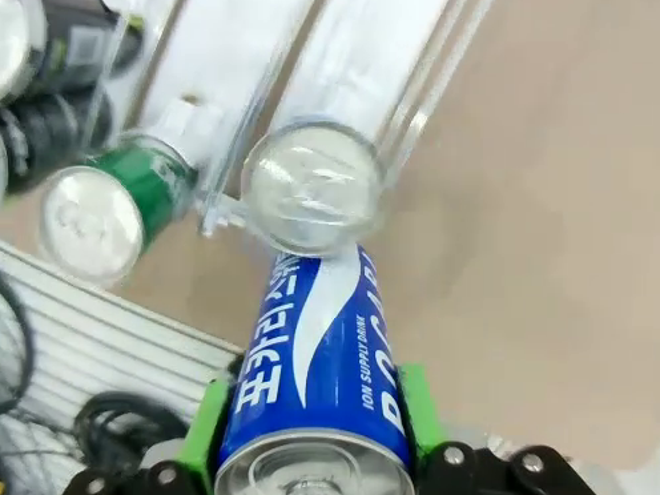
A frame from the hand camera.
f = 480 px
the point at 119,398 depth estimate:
55.6 cm
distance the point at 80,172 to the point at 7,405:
59.0 cm
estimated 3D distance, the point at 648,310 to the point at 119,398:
60.1 cm
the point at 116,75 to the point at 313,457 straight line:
25.7 cm
